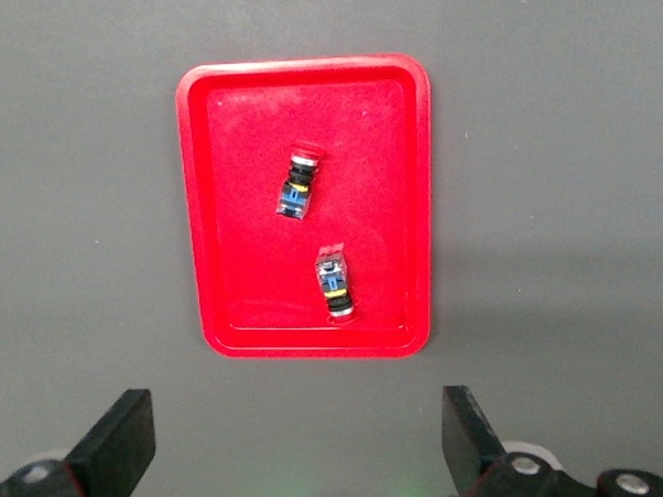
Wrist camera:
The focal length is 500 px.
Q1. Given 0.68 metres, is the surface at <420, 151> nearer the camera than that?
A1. Yes

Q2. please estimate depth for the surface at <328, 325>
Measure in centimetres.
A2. 60.4 centimetres, roughly.

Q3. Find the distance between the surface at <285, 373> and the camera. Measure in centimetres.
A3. It's 62.8 centimetres away.

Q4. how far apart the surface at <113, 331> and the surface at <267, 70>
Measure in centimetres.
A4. approx 38.0 centimetres

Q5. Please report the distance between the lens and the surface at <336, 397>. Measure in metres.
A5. About 0.631 metres.

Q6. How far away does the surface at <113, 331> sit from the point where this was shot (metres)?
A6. Looks like 0.633 metres.

